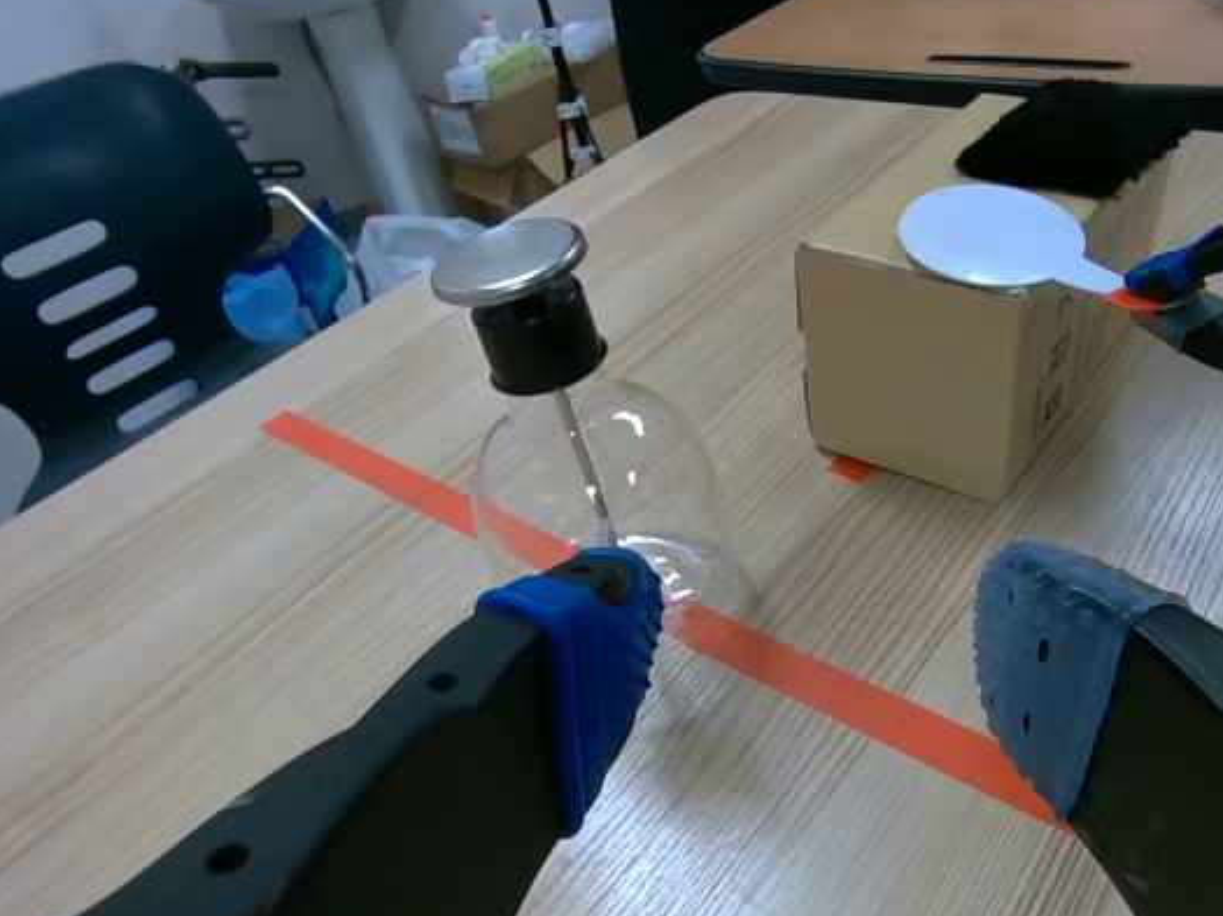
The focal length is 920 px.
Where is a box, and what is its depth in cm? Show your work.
Position in the image: (937, 378)
Edges: (854, 196), (1047, 435)
Size in pixels = √((1047 - 854)² + (435 - 196)²) = 307 px
Actual size ≈ 13.2 cm
Distance from the camera = focal length · actual size / size in pixels = 920 · 13.2 / 307 = 39.6 cm
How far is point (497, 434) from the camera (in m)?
0.323
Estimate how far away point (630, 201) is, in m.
0.676
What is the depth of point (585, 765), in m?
0.121
